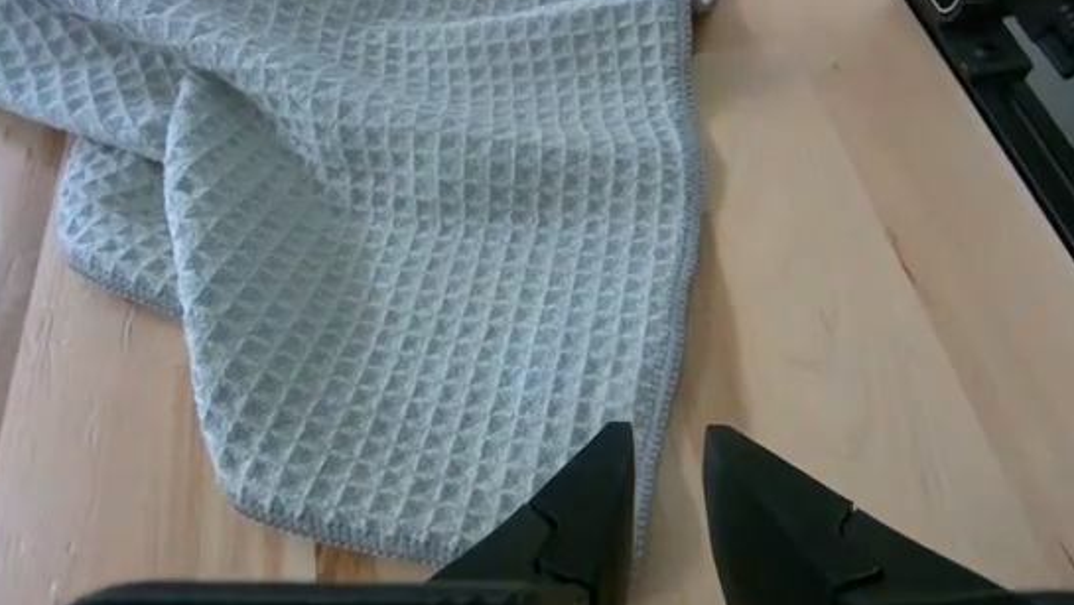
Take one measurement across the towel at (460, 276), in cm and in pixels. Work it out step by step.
True span ≈ 18.0 cm
Endpoints: (87, 276), (690, 276)
Apparent span = 690 - 87 = 603 px
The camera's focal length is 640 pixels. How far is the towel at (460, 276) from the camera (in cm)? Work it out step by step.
Distance from the camera = focal length * true span / apparent span = 640 * 18.0 / 603 = 19.1 cm
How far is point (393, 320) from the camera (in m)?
0.187
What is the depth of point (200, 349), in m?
0.161
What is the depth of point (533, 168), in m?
0.196
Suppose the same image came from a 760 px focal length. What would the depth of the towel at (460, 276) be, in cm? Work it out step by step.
Distance from the camera = focal length * true span / apparent span = 760 * 18.0 / 603 = 22.7 cm
